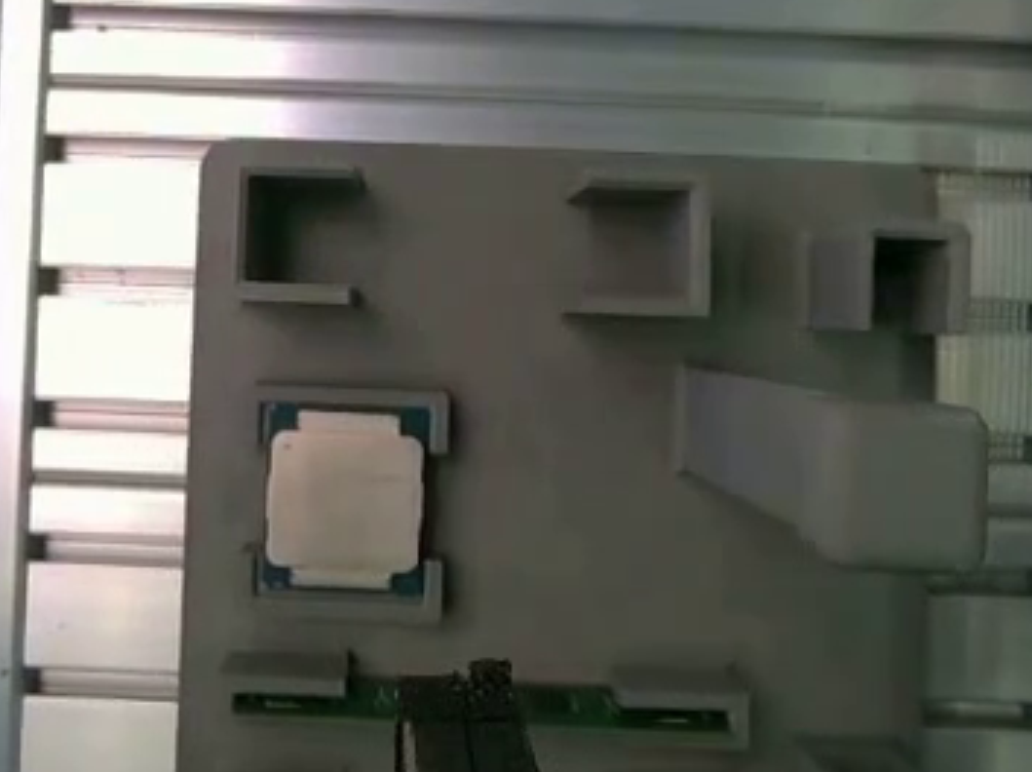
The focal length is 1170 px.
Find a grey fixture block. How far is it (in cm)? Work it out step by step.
Pixel: (878, 481)
Edge pixels: (818, 550), (841, 397)
Apparent span = sqrt((841 - 818)**2 + (550 - 397)**2) = 155 px
Actual span ~ 2.8 cm
Depth = focal length * actual span / apparent span = 1170 * 2.8 / 155 = 21.1 cm
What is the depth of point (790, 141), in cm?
35.0
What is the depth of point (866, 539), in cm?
20.0
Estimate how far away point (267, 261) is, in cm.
33.1
